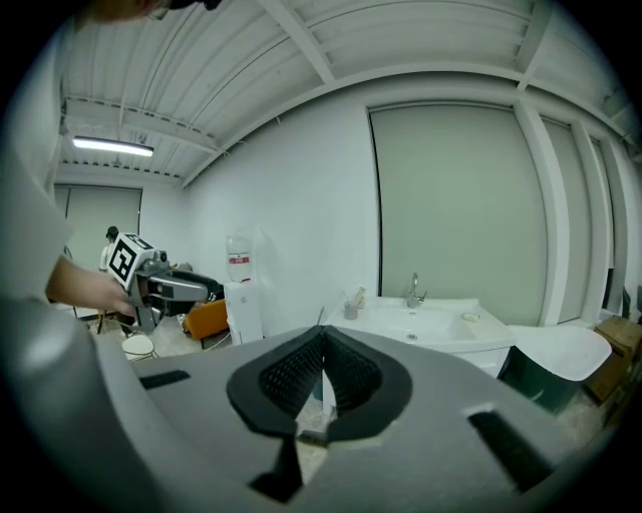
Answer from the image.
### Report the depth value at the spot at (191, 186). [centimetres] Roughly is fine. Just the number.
247

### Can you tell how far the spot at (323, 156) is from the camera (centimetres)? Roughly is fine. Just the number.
123

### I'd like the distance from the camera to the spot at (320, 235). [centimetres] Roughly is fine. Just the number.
128

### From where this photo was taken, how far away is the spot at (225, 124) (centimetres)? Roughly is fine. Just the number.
141

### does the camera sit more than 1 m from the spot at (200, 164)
yes

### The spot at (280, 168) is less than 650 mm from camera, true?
no

